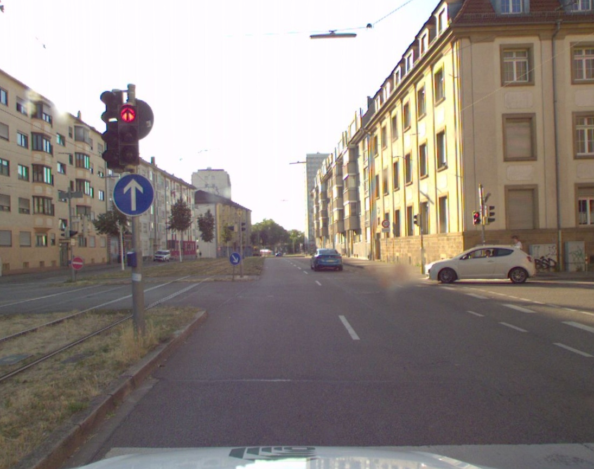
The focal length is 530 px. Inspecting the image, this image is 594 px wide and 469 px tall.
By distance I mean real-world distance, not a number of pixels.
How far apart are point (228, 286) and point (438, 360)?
14.0 meters

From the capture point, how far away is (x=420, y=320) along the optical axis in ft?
35.5

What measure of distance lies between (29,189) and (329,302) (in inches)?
1515

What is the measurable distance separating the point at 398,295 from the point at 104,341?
32.2 ft

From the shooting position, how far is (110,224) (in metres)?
36.3

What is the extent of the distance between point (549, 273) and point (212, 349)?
2057 cm

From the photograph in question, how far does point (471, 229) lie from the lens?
83.8ft

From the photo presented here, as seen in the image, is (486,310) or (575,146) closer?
(486,310)

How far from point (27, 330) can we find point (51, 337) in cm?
80

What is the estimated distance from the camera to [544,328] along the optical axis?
965cm

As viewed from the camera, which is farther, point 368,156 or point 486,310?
point 368,156

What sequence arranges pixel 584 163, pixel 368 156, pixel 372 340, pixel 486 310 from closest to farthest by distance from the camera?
1. pixel 372 340
2. pixel 486 310
3. pixel 584 163
4. pixel 368 156

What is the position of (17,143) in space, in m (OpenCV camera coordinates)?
(-24.32, -7.74, 44.44)

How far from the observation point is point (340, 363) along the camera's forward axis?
6.84 meters

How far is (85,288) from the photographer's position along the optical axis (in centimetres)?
2077

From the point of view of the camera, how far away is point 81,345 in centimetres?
785

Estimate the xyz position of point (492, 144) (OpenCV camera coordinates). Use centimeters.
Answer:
(922, -417, 2564)

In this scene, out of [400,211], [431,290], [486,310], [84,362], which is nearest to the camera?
[84,362]

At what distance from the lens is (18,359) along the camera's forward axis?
269 inches

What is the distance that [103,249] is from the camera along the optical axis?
203 feet

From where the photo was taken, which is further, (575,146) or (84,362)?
(575,146)

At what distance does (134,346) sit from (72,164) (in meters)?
52.2

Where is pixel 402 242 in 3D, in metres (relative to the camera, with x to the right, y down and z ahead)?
(7.17, 0.59, 36.74)
